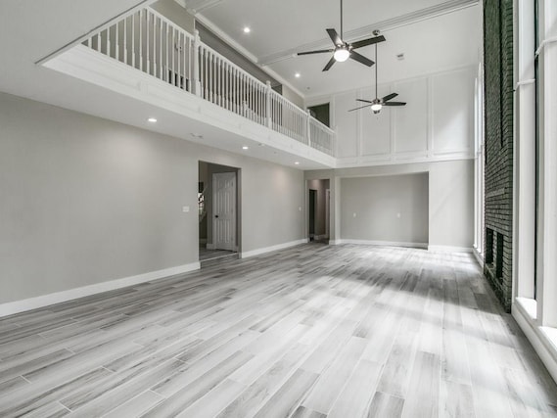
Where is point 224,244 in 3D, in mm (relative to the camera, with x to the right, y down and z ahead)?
(-1512, 992, 8028)

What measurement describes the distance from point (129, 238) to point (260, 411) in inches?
157

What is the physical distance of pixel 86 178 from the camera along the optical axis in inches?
168

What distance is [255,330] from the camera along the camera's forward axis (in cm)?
298

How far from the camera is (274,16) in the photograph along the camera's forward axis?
6306 millimetres

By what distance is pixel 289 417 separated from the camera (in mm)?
1699

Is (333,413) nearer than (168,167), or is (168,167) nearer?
(333,413)

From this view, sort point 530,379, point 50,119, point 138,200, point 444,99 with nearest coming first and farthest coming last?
1. point 530,379
2. point 50,119
3. point 138,200
4. point 444,99

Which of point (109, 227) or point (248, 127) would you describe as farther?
point (248, 127)

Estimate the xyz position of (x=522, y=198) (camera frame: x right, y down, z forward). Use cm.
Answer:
(263, -12, 303)

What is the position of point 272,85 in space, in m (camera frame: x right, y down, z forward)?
(-0.19, -4.20, 9.68)

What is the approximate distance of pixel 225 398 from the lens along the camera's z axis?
1.88 metres

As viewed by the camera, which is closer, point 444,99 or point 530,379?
point 530,379

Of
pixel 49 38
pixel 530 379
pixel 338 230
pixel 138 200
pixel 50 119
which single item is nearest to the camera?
pixel 530 379

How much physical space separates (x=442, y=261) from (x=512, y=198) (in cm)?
405

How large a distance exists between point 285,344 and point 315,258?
475cm

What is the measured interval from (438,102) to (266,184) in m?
5.86

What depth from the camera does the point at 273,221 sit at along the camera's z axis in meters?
8.92

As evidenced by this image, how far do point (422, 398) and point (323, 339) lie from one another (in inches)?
41.0

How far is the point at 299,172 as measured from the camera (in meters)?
10.5

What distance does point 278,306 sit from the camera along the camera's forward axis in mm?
3680

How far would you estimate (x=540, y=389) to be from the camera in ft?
6.41

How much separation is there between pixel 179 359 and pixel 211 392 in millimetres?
580
